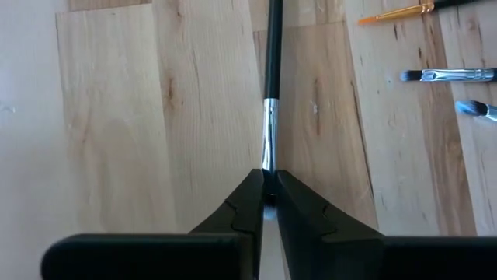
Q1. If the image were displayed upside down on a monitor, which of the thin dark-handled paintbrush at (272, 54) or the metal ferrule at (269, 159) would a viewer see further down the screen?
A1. the thin dark-handled paintbrush

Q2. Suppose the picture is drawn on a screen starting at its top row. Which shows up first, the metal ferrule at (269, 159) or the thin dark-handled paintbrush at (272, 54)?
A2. the thin dark-handled paintbrush

